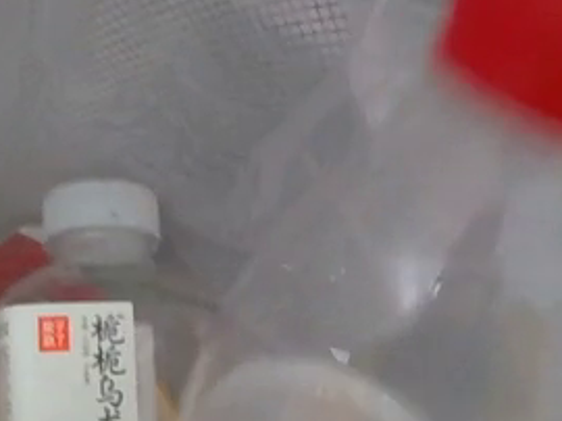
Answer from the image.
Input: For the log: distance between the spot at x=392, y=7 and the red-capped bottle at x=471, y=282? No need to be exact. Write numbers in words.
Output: Five centimetres
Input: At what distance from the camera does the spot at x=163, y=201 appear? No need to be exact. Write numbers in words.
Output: Twenty-nine centimetres
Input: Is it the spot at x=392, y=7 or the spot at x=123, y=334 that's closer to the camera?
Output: The spot at x=392, y=7
